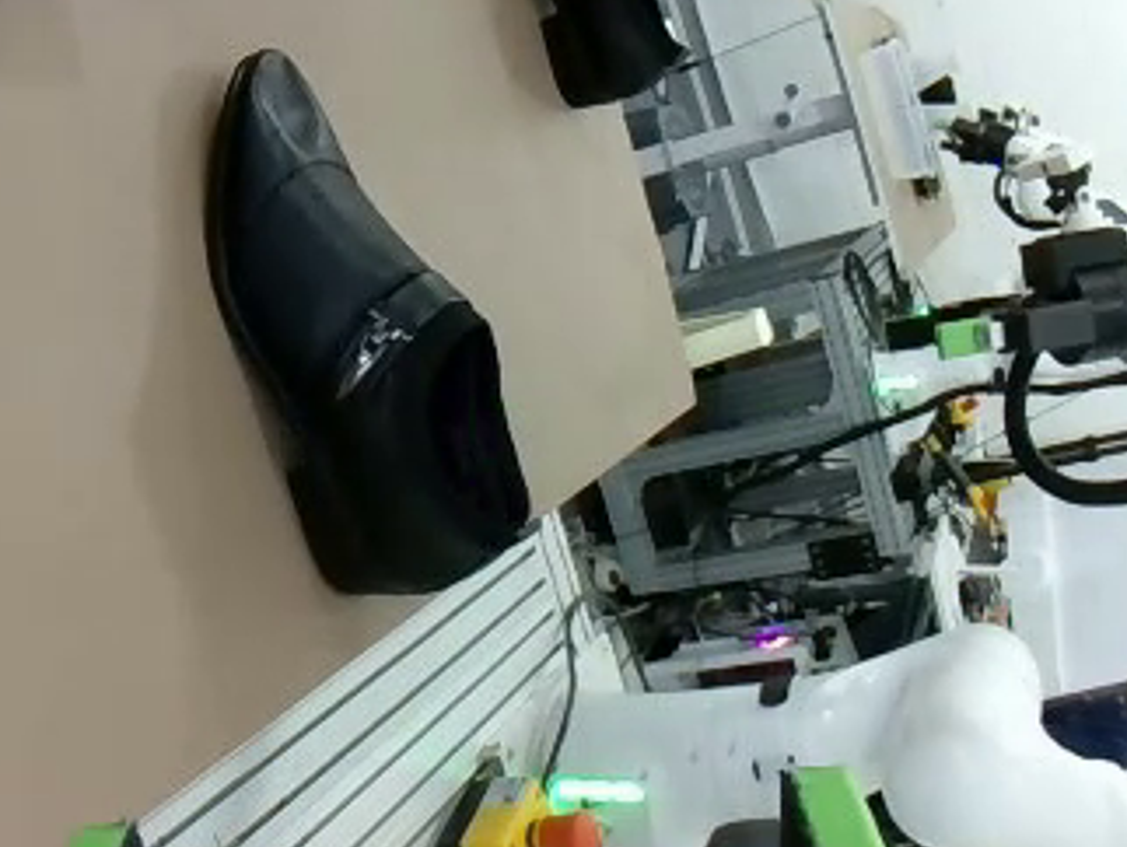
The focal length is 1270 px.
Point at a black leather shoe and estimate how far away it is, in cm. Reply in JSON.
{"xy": [372, 362], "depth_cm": 56.3}
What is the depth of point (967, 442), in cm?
288.3
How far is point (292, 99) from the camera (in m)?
0.595
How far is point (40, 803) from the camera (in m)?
0.444
